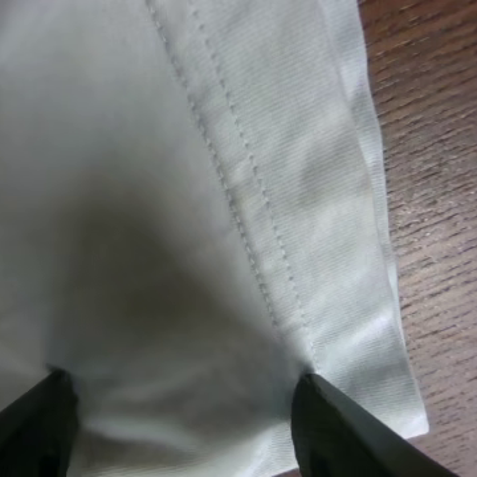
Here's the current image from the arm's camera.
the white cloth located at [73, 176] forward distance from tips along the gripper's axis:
0.3 inches
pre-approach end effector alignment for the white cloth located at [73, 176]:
0.8 inches to the left, then 1.9 inches up
